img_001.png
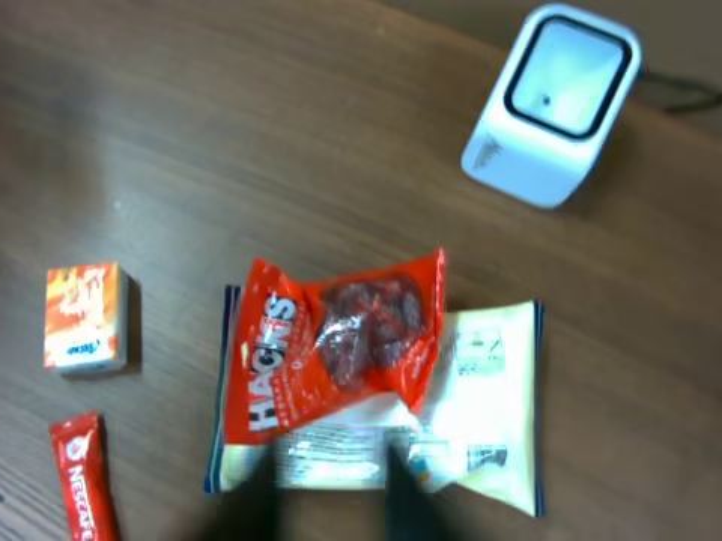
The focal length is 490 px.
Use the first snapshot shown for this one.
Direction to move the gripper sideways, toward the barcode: right.
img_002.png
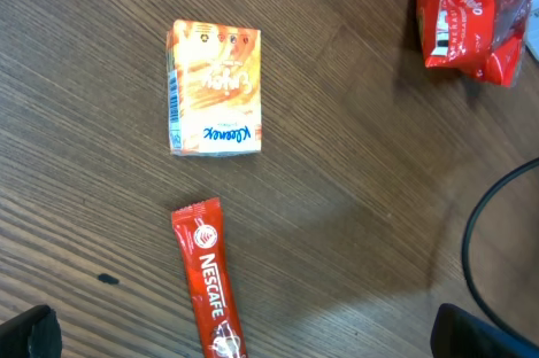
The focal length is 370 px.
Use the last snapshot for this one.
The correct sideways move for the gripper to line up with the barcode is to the left.
